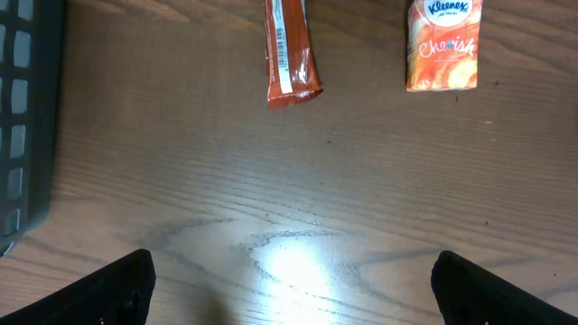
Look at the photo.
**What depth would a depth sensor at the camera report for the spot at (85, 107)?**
28.3 cm

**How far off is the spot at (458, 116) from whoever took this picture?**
27.7 cm

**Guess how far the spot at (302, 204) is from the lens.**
29.4 cm

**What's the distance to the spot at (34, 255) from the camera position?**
31.0 cm

